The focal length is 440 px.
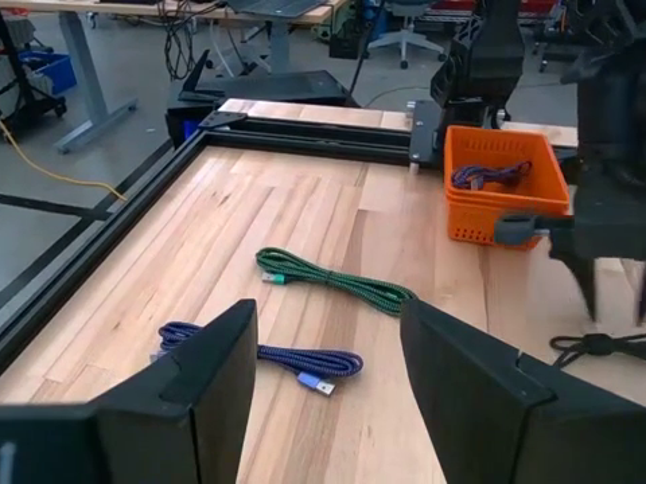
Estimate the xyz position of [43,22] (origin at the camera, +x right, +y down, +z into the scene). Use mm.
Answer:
(-2323, -1833, 3455)

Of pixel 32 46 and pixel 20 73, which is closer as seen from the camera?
pixel 20 73

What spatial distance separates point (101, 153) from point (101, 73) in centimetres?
152.4

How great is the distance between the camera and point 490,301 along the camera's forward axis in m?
0.421

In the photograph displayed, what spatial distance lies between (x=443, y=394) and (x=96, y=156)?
2868 millimetres

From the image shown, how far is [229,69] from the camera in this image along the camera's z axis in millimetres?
3257

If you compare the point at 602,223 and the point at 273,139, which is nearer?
the point at 602,223

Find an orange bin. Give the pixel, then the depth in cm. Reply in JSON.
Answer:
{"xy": [502, 182], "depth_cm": 51.5}

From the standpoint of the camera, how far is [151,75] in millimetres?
3601

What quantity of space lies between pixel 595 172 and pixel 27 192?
258.9 centimetres

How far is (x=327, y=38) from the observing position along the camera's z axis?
205.1cm

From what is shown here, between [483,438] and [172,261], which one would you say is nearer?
[483,438]

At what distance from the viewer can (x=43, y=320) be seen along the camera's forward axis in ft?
1.243

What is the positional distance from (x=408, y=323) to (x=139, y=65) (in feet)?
14.355

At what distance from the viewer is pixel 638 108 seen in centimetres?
31.3

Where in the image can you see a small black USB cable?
[615,346]

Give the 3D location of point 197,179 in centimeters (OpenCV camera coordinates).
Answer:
(-17.1, -8.5, 58.1)

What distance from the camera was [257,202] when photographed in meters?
0.540

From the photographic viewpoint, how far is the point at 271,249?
450 mm
